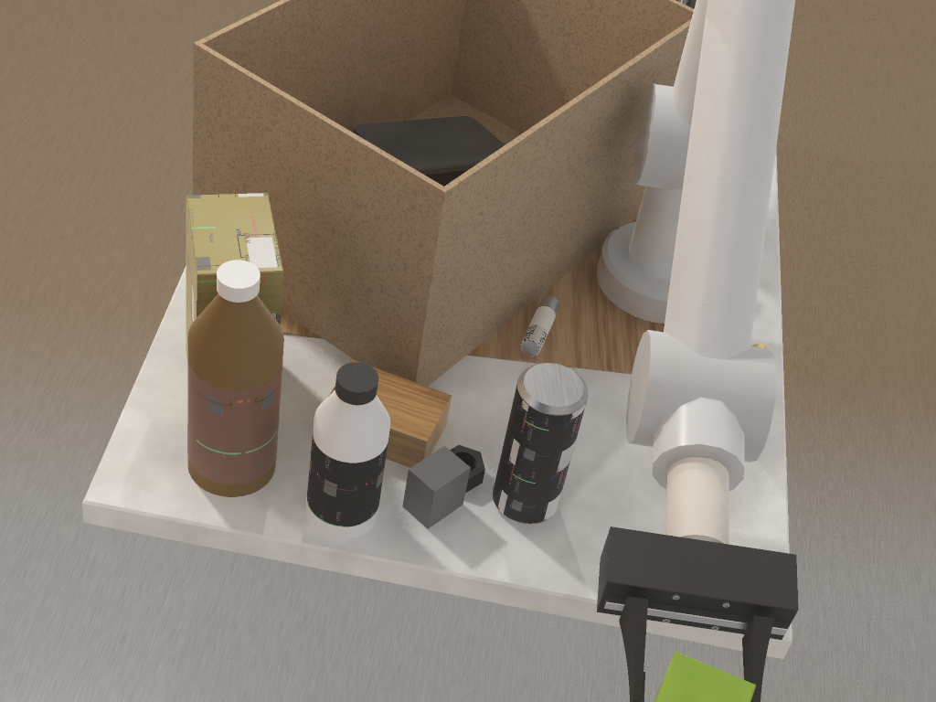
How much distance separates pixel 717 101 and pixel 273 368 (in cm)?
38.6

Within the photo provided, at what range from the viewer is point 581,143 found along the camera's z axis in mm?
1237

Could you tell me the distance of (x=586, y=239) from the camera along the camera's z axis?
136.5 cm

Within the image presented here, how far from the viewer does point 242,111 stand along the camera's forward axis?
1175 mm

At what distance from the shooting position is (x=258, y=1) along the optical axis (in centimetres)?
336.8

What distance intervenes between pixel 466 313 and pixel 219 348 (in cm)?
26.5

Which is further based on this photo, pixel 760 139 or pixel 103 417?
pixel 103 417

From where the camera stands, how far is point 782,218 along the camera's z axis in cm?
304.0

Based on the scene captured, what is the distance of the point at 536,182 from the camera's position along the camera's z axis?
1.20m

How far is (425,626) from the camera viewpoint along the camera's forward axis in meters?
2.18

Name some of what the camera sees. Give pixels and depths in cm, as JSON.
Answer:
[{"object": "bottle", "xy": [234, 387], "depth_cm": 104.4}, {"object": "block", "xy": [436, 486], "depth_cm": 110.5}]

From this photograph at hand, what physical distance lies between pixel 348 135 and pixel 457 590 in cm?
35.8

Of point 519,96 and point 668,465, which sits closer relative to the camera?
point 668,465

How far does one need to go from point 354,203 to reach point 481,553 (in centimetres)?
29.1

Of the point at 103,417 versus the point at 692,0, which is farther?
the point at 103,417

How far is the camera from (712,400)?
106.2 centimetres

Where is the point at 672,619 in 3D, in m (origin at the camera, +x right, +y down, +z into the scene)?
(0.140, 0.184, 0.999)

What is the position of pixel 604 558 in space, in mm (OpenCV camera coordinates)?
(94, 143, 1004)
